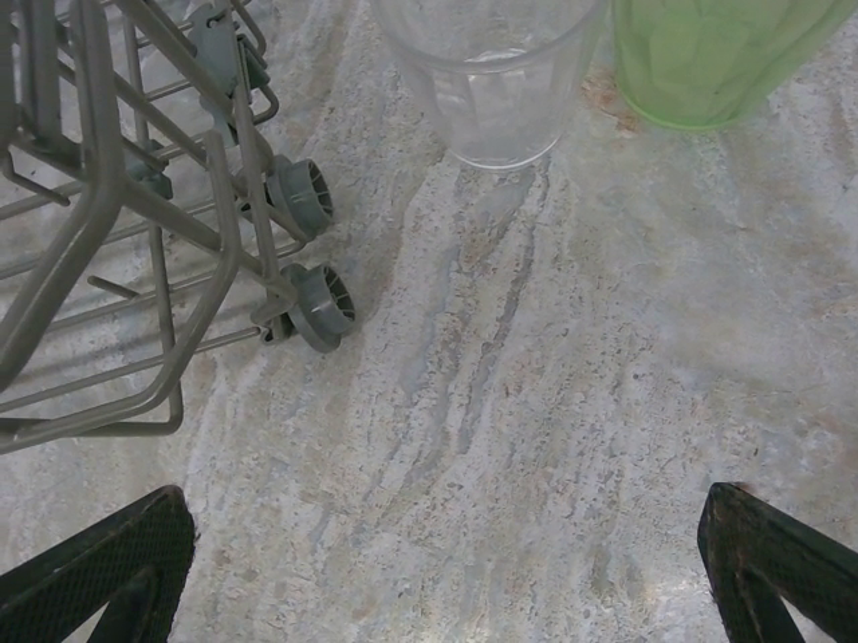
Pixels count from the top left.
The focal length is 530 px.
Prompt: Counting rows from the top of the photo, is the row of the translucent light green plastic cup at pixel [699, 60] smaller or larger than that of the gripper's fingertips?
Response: smaller

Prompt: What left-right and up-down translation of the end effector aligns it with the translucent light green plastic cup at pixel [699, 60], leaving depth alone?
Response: right by 80 millimeters, up by 75 millimeters

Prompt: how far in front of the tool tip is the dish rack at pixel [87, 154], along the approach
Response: 17 millimeters

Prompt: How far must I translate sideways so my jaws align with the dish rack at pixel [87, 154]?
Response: left by 58 millimeters

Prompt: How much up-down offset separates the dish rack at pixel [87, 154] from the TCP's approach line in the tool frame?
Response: up by 60 millimeters

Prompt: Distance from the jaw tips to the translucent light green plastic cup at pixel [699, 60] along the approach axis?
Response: 114 millimeters

